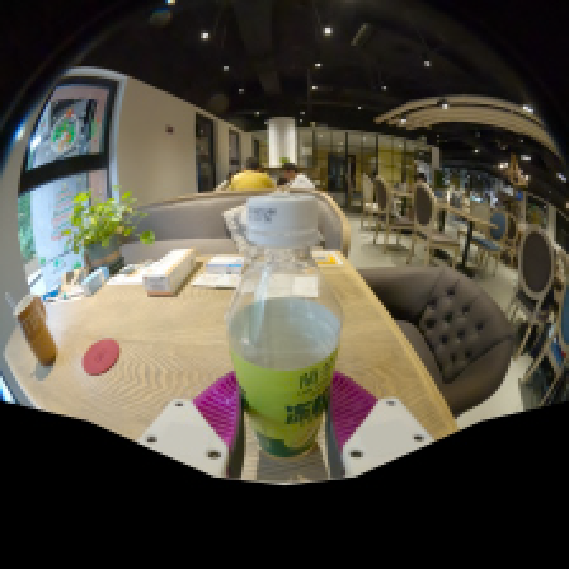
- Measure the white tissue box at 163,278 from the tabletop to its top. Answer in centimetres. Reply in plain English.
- I'd say 5.2 cm.
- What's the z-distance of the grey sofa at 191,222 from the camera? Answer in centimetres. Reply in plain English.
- Roughly 149.3 cm.
